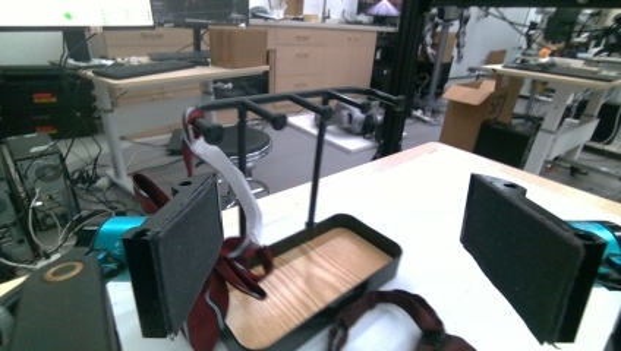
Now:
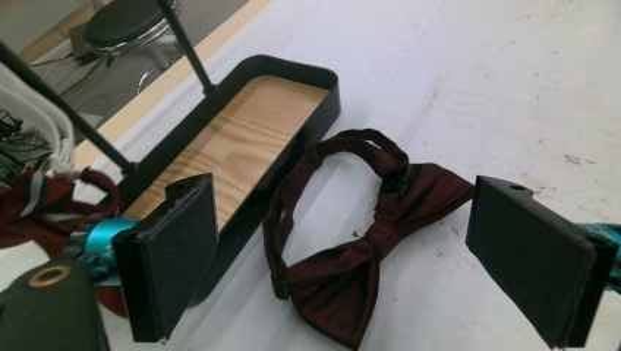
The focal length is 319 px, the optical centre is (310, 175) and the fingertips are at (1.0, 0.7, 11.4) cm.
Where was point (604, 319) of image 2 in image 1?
out of view
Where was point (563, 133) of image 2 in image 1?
out of view
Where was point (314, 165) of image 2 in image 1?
[370, 305]
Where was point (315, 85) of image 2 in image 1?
[383, 250]
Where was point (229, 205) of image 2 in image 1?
[303, 309]
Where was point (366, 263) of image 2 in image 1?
out of view
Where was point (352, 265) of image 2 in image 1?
out of view
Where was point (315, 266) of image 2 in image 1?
out of view
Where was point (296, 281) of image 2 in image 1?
out of view
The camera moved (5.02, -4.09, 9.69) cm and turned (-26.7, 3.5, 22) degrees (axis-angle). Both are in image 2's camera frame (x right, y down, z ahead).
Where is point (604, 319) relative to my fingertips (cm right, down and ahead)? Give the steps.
In image 1: out of view, so can't triangulate
Depth: about 15.1 cm
Right of the camera = (x - centre x) * depth / focal length = (604 - 310) * 15.1 / 319 = 13.9 cm
Down from the camera = (y - centre y) * depth / focal length = (319 - 175) * 15.1 / 319 = 6.8 cm
From the fingertips = (right, down, depth) - fingertips = (13.9, 6.8, 15.1) - (1.0, 0.7, 11.4) = (12.9, 6.1, 3.7) cm
Would closing now pinch that exact spot? no
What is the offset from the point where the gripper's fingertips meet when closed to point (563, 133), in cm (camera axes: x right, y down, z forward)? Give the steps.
In image 1: out of view, so can't triangulate
Depth: about 21.3 cm
Right of the camera: about 17.1 cm
Down from the camera: about -2.8 cm
From the fingertips = (right, down, depth) - fingertips = (17.1, -2.8, 21.3) - (1.0, 0.7, 11.4) = (16.1, -3.5, 9.9) cm
Would closing now pinch that exact spot? no
